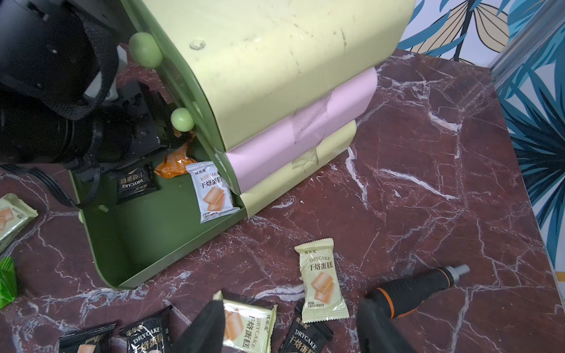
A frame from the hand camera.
> Work out how much farther the spot at pixel (310,250) lies from the camera than the spot at pixel (60,40) does. Give it in inches. Just the number.
6.4
> distance from camera to the spot at pixel (92,170)? Give it in inches. Just the number.
9.2
> If you stretched a string from the spot at pixel (92,170) straight to the spot at pixel (421,295), how long would it be? Give it in inches. Just the number.
15.2
> I'd like to know the distance between the spot at pixel (349,256) and the spot at pixel (310,250). Give it in inches. Just the number.
2.4
